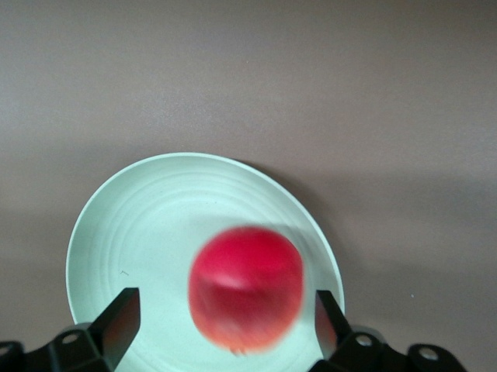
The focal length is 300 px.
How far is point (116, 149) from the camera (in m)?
0.258
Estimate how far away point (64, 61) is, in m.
0.257
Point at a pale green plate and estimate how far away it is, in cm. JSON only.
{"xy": [155, 209], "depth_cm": 24.6}
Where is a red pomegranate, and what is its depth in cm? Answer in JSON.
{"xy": [246, 288], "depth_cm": 18.6}
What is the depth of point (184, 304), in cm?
25.6
